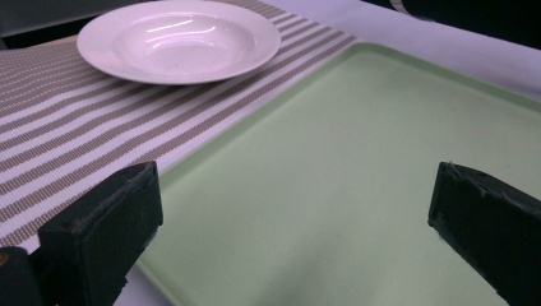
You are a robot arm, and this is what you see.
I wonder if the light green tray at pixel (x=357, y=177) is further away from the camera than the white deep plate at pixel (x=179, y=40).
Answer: No.
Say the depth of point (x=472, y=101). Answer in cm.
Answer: Looks like 30.8 centimeters.
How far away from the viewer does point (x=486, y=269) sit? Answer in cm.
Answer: 7.0 centimeters, roughly.
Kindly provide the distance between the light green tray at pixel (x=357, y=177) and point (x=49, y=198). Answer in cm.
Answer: Best guess: 22.3 centimeters.
